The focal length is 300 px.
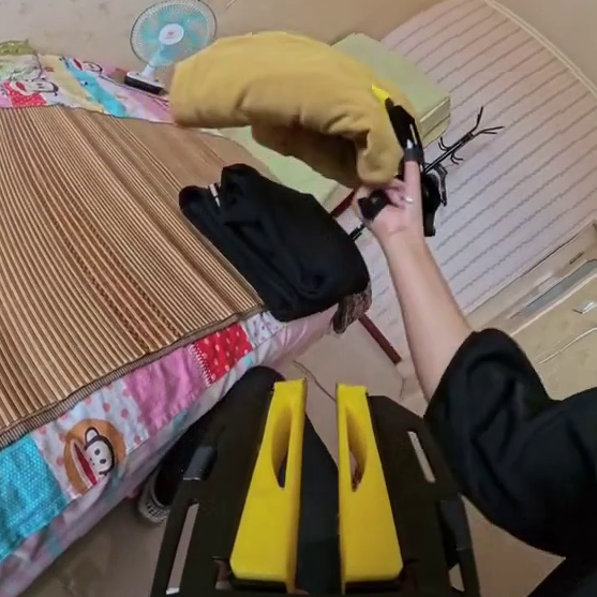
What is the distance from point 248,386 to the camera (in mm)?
429

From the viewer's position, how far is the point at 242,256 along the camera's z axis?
0.57 metres

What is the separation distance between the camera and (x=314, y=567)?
0.766ft

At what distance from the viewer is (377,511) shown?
0.06 meters

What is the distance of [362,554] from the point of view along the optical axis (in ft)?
0.16

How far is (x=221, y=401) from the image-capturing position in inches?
16.39

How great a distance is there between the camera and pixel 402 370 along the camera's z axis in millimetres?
2459

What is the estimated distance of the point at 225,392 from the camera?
426 millimetres

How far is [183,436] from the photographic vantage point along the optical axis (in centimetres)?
37.4
